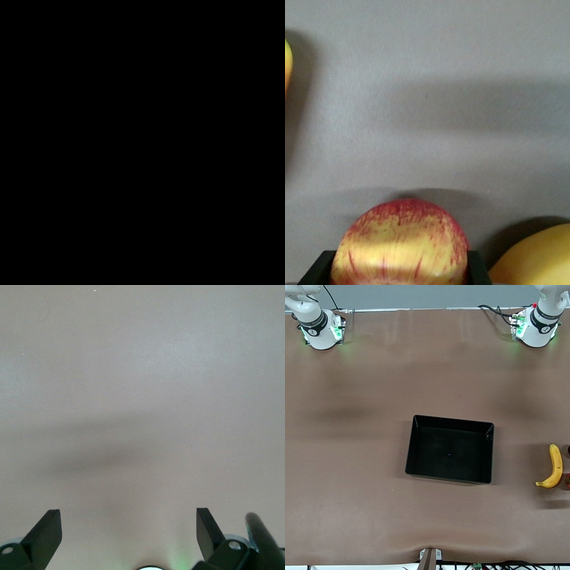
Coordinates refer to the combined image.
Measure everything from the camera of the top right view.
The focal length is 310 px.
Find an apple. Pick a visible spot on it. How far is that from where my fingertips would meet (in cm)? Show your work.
Where the fingertips would meet: at (400, 275), depth ≈ 16.4 cm
Apple: at (399, 271), depth ≈ 13.2 cm
Forward = object depth - fingertip depth = 13.2 - 16.4 = -3.2 cm
Right of the fingertips ≈ 0.2 cm
Down from the fingertips ≈ -1.4 cm
Straight-line distance = sqrt(forward^2 + right^2 + down^2) = sqrt((-3.2)^2 + 0.2^2 + (-1.4)^2) = 3.5 cm
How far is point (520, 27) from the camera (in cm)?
17.3
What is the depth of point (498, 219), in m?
0.19
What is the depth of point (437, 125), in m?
0.18
